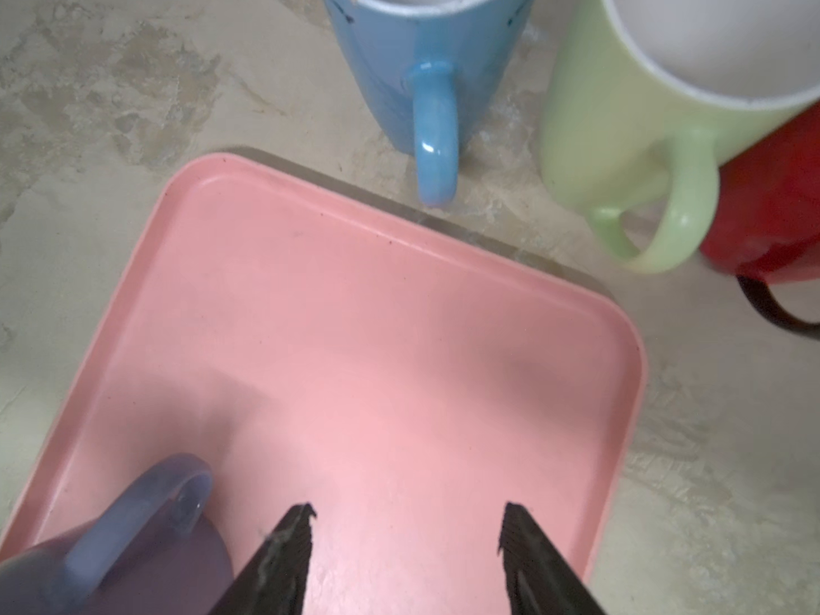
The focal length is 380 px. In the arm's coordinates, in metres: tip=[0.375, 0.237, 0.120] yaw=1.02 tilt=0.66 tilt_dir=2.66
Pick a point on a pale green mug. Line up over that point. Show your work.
Pale green mug: pixel (690, 103)
Where the gripper would land: (414, 462)
Error right in the image ≈ 0.083 m
Error up in the image ≈ 0.107 m
Image right, in the arm's axes = (cos(yaw), sin(yaw)) = (cos(1.02), sin(1.02)) = (0.523, 0.852)
Image up, in the arm's axes = (-sin(yaw), cos(yaw)) = (-0.852, 0.523)
Move = error right * image right + error up * image up = 0.083 * (0.523, 0.852) + 0.107 * (-0.852, 0.523) = (-0.048, 0.127) m
New position = tip + move = (0.375, 0.237) + (-0.048, 0.127) = (0.327, 0.364) m
Length of the move = sqrt((-0.048)^2 + 0.127^2) = 0.136 m
Lined up before the move (within 0.02 m)? 0.136 >= 0.02, so no
